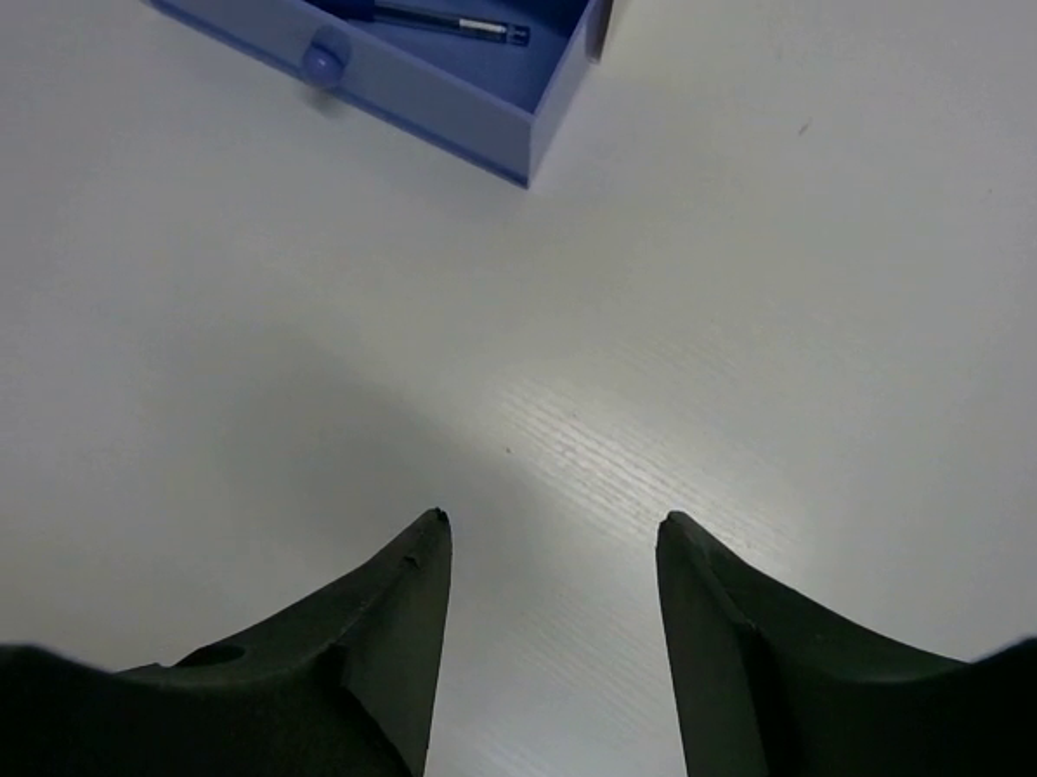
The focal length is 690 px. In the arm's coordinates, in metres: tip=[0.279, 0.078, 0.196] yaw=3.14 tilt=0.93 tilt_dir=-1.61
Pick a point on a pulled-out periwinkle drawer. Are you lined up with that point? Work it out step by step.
Pulled-out periwinkle drawer: pixel (436, 96)
Where the gripper would land if lowered straight down: (538, 496)
Gap right in the image: about -0.047 m
Gap up in the image: about 0.187 m
Image right, in the arm's axes = (cos(yaw), sin(yaw)) = (cos(3.14), sin(3.14)) = (-1.000, 0.002)
Image up, in the arm's axes = (-sin(yaw), cos(yaw)) = (-0.002, -1.000)
Move = gap right * image right + gap up * image up = -0.047 * (-1.000, 0.002) + 0.187 * (-0.002, -1.000) = (0.047, -0.187) m
Target = tip + move = (0.279, 0.078) + (0.047, -0.187) = (0.326, -0.109) m
Distance to move = sqrt(0.047^2 + (-0.187)^2) = 0.193 m
Lined up (within 0.02 m)? 0.193 >= 0.02, so no
